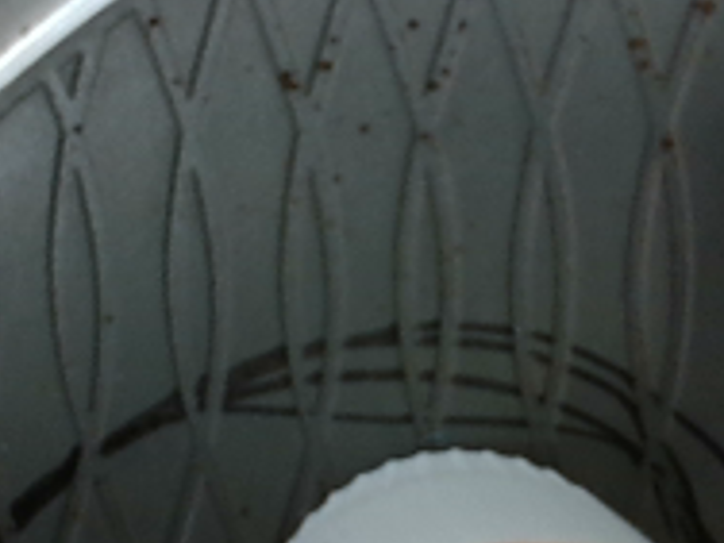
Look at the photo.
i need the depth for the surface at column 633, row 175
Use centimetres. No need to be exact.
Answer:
10 centimetres.
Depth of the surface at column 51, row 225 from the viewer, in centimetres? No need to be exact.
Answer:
10 centimetres.
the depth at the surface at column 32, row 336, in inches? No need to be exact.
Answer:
4 inches.
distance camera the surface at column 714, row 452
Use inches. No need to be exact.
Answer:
4 inches.
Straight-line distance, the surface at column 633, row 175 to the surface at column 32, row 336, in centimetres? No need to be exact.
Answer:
5 centimetres.
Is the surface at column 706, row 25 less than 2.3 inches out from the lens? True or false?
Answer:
False.
